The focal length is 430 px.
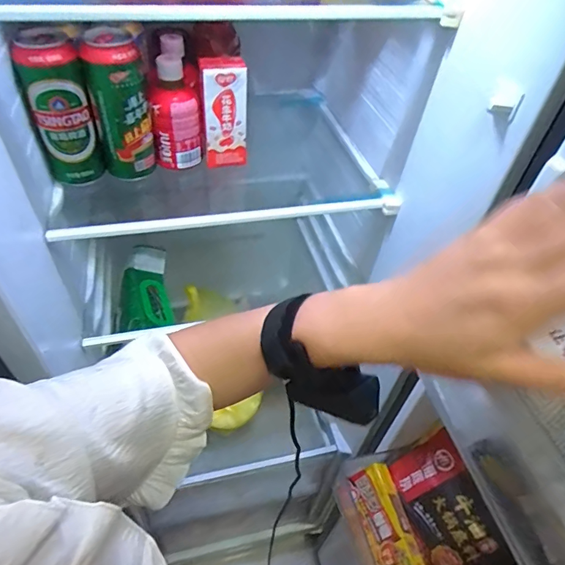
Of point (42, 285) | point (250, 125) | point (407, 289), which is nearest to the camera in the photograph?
point (407, 289)

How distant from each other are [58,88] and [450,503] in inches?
26.25

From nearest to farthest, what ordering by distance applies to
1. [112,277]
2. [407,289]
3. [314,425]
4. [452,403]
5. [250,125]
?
[407,289] < [452,403] < [112,277] < [250,125] < [314,425]

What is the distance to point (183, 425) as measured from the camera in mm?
344

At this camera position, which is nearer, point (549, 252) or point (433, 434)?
point (549, 252)

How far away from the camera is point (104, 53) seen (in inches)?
18.75

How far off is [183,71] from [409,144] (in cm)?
30.5

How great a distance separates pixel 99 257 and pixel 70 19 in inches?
18.50

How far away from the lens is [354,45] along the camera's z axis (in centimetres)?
66.2

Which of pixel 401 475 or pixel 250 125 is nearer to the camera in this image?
pixel 401 475

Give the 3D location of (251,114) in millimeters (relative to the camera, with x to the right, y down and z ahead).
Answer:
(-61, -330, 853)

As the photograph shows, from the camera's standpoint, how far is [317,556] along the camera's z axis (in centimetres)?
121.8

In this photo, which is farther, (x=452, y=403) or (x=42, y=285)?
(x=42, y=285)

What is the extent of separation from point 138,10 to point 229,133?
0.801ft

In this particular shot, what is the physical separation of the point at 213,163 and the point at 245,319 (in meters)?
0.351

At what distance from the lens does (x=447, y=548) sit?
52.1cm

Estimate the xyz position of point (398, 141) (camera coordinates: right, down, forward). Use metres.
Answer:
(0.150, -0.184, 0.567)

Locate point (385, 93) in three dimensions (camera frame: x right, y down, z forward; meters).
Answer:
(0.136, -0.250, 0.579)

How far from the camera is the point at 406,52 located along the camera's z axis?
51.9 cm

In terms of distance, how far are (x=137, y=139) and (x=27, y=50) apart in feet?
0.470

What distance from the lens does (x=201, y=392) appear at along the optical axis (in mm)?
329

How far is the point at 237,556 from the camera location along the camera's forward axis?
1.258m

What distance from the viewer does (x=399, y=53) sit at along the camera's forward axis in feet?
1.755
